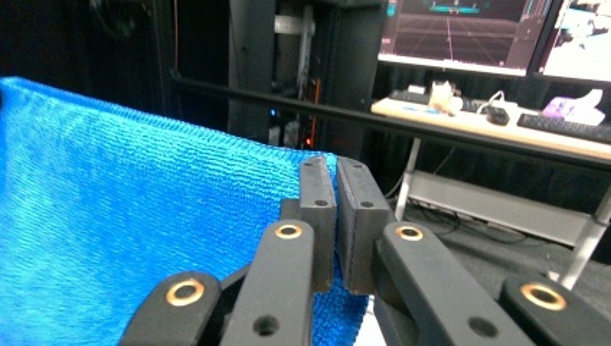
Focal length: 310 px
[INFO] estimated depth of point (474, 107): 1.15 meters
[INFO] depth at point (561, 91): 1.41 meters
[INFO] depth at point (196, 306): 0.05 meters
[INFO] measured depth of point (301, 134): 2.04 meters
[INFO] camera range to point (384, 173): 1.96 meters
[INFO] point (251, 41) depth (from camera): 1.37 meters
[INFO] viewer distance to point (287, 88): 1.94 meters
